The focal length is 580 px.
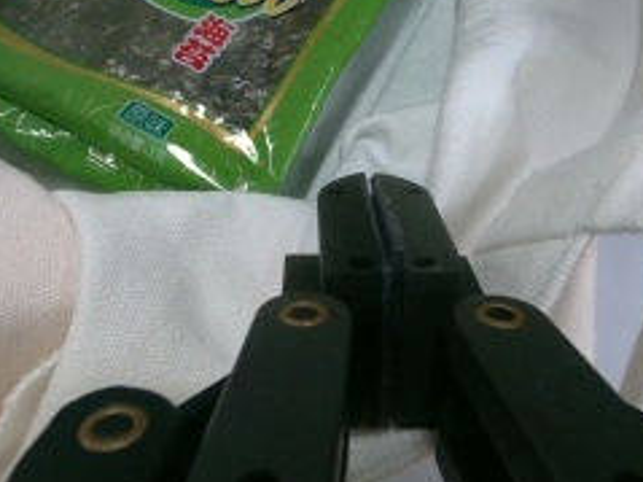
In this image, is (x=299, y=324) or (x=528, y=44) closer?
(x=299, y=324)

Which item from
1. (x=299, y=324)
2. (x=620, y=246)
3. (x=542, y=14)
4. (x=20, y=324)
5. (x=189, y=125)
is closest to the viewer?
(x=299, y=324)

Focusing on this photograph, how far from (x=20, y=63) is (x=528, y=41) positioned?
13.1 centimetres

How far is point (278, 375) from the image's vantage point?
2.63 inches

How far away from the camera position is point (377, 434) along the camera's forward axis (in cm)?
9.0

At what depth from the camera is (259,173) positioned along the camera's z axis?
0.142 meters

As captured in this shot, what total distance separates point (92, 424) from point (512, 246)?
0.281 ft

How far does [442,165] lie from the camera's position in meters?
0.126

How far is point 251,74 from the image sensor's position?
154mm

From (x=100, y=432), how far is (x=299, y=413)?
0.021 m

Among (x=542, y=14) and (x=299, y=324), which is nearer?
(x=299, y=324)

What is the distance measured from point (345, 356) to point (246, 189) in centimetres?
7.7

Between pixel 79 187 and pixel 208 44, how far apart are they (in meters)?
0.050

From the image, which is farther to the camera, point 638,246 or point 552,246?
point 638,246

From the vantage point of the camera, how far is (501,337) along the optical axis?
72 mm

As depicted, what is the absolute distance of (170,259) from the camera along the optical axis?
116mm

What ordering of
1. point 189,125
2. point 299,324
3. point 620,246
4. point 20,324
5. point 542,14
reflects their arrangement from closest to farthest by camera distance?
point 299,324, point 20,324, point 189,125, point 542,14, point 620,246

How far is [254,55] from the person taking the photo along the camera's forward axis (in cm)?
15.6

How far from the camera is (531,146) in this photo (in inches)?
5.61

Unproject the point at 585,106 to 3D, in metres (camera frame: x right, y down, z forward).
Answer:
(0.072, -0.037, 0.157)

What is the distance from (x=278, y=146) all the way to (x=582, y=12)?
0.323ft

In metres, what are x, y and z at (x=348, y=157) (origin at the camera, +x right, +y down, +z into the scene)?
(0.007, -0.022, 0.155)

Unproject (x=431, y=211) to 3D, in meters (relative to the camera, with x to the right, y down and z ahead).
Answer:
(0.019, -0.005, 0.099)
